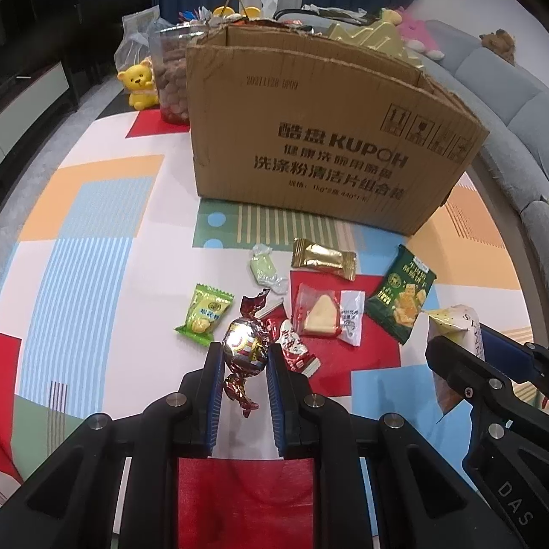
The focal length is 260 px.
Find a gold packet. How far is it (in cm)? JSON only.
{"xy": [322, 259], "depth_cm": 21.5}
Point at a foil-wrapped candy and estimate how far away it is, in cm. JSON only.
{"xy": [245, 348], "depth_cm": 11.1}
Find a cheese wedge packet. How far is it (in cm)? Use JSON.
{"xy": [322, 316], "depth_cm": 19.4}
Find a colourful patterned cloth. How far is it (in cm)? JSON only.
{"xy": [76, 250], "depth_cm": 22.5}
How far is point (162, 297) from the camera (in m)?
0.21
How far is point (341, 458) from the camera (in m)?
0.05
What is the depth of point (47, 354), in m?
0.18
